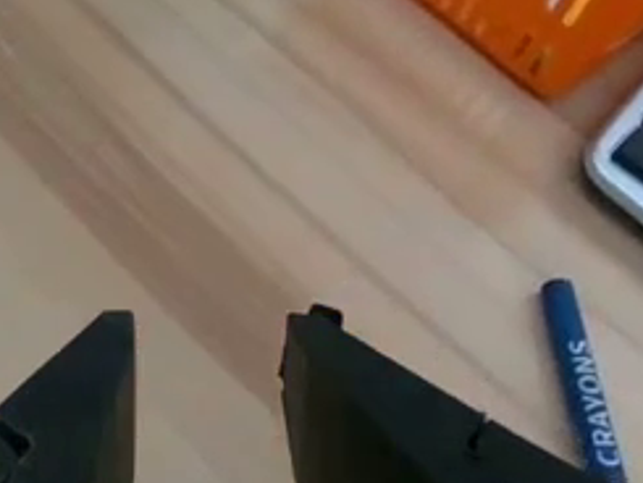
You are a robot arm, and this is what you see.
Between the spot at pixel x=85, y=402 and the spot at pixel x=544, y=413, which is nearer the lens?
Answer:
The spot at pixel x=85, y=402
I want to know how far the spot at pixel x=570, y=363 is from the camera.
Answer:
9.2 in
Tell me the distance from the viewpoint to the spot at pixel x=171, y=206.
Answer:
8.8 in
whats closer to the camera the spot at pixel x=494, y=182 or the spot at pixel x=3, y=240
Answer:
The spot at pixel x=3, y=240
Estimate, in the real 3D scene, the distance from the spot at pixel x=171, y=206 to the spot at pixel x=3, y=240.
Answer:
1.8 in
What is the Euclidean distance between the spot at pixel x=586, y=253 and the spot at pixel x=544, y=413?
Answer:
2.1 in
